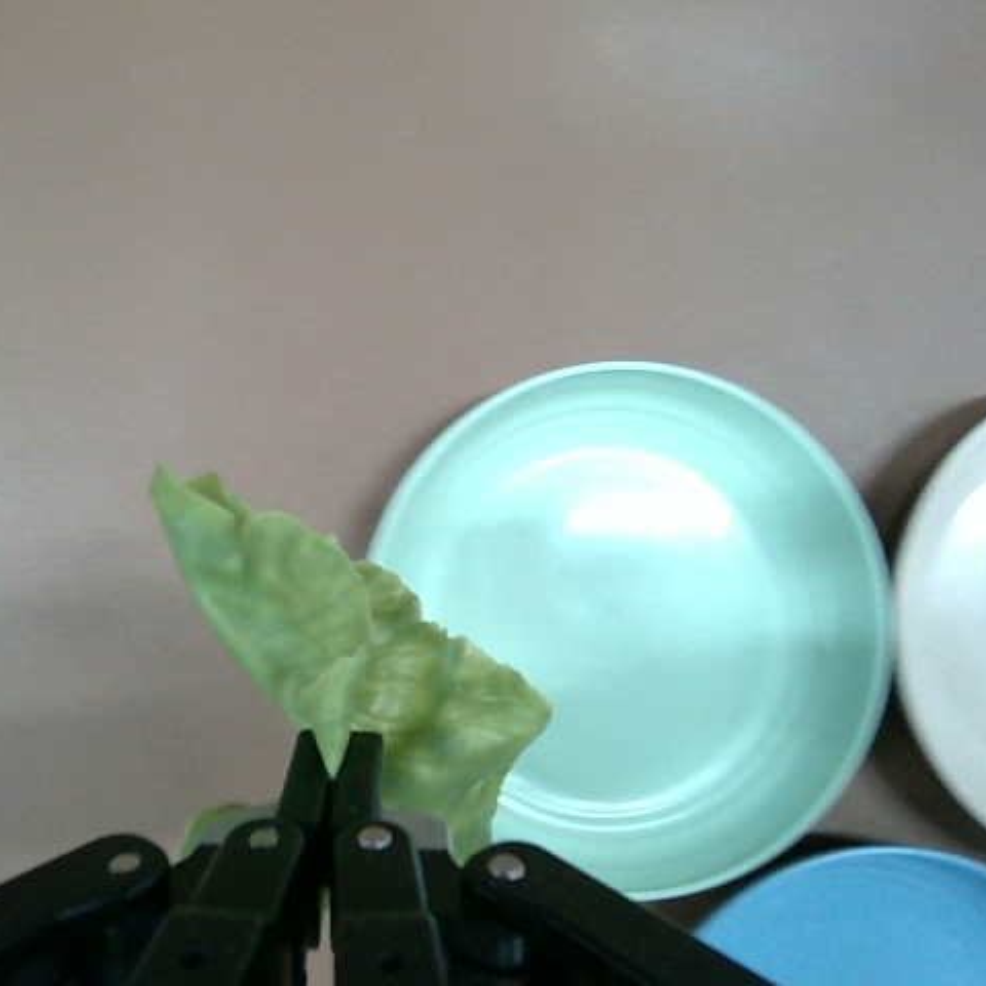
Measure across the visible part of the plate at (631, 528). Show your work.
Physical size ≈ 19.7 cm
Edges: (547, 373), (763, 860)
Size in the image = √((763 - 547)² + (860 - 373)²) = 533 px
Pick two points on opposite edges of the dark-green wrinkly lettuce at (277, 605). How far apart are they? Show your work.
Physical size ≈ 9.6 cm
Edges: (158, 511), (499, 781)
Size in the image = √((499 - 158)² + (781 - 511)²) = 435 px
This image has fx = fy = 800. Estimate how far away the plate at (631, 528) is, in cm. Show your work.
Distance = focal length · physical size / size in the image = 800 · 19.7 / 533 = 29.6 cm
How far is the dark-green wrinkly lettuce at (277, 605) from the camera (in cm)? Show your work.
Distance = focal length · physical size / size in the image = 800 · 9.6 / 435 = 17.7 cm
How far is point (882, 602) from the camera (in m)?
0.29
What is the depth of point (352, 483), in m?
0.31
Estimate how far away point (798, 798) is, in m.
0.30
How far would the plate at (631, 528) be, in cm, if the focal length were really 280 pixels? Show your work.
Distance = focal length · physical size / size in the image = 280 · 19.7 / 533 = 10.3 cm
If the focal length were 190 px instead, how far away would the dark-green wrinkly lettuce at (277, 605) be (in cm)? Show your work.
Distance = focal length · physical size / size in the image = 190 · 9.6 / 435 = 4.2 cm
